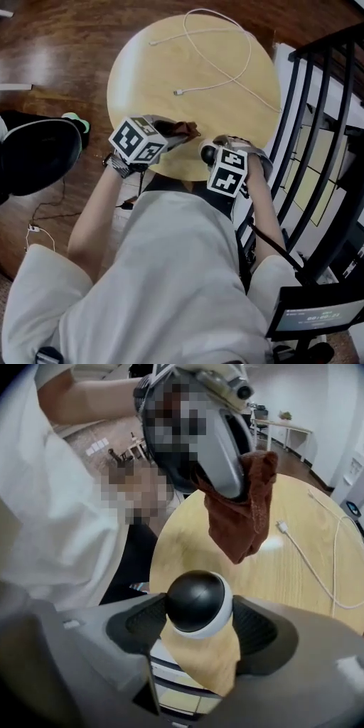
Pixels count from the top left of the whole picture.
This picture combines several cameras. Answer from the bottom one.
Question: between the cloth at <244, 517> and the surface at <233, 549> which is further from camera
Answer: surface at <233, 549>

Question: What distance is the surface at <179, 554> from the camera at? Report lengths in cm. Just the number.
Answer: 21.7

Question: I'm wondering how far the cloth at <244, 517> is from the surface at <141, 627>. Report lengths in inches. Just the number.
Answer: 5.2

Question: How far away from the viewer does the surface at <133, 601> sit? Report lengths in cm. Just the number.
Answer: 8.8

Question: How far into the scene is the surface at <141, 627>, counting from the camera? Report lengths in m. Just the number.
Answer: 0.076

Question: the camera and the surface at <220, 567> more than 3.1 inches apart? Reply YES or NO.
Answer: YES.

